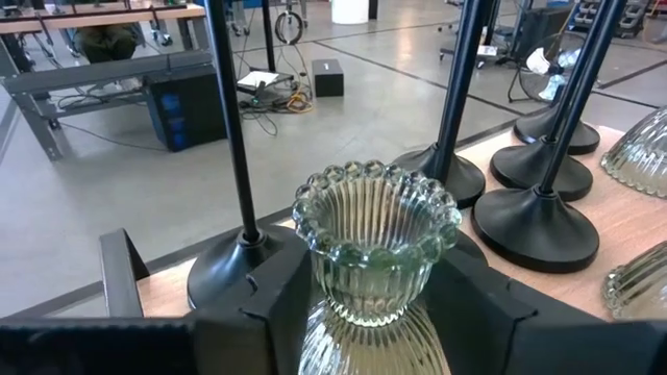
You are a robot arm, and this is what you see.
### Find how much the beaded top cup at (376, 215) is above or below the end effector axis, per the wrist camera.
up by 0.3 in

### How much farther forward along the approach axis is the beaded top cup at (376, 215) than the fingertips?
0.4 in

